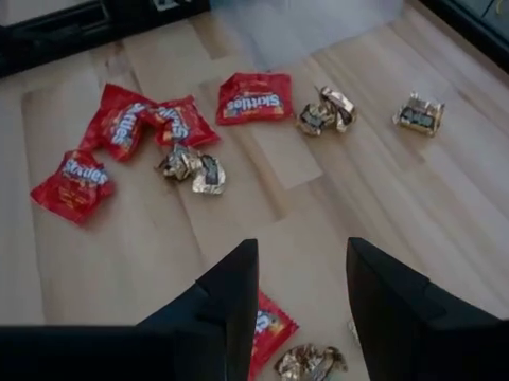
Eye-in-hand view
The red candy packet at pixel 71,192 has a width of 2.4 inches.
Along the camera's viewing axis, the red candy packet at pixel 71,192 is 12.9 inches out.
